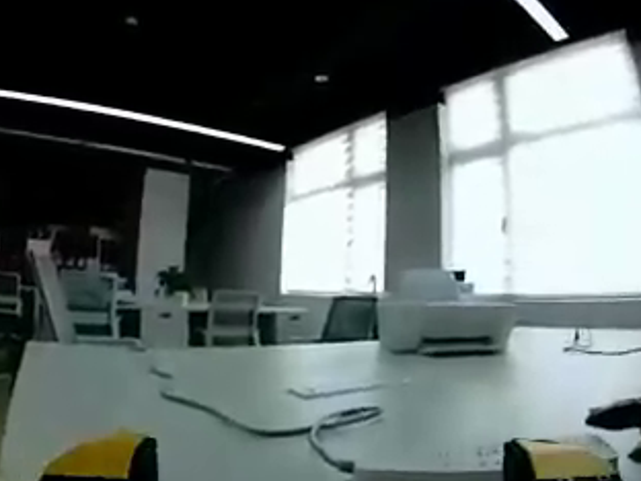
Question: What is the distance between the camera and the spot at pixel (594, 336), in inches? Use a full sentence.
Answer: From where the picture was taken, the spot at pixel (594, 336) is about 62.2 in away.

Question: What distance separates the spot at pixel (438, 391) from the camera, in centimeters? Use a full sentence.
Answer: The camera sees the spot at pixel (438, 391) at a depth of 75.1 cm.

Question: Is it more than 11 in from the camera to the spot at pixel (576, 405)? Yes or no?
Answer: yes

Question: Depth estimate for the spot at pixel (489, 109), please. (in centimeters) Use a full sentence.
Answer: The spot at pixel (489, 109) sits 309.8 cm from the camera.

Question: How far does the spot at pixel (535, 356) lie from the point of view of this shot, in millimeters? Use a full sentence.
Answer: Relative to the camera, the spot at pixel (535, 356) sits at a depth of 1136 mm.

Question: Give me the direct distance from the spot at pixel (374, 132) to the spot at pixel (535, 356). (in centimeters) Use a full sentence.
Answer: The spot at pixel (374, 132) and the spot at pixel (535, 356) are 336.2 cm apart.

